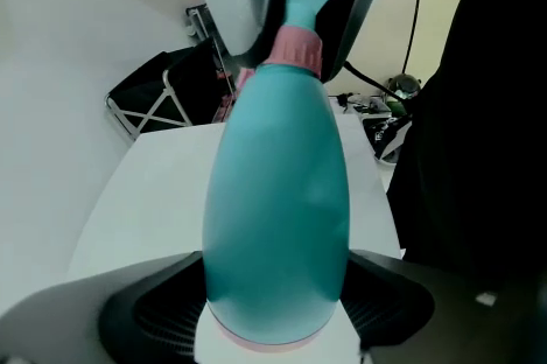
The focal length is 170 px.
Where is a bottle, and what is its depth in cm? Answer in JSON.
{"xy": [278, 197], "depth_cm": 5.6}
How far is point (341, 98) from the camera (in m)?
1.552
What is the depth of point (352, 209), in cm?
23.9
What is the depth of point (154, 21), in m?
1.087
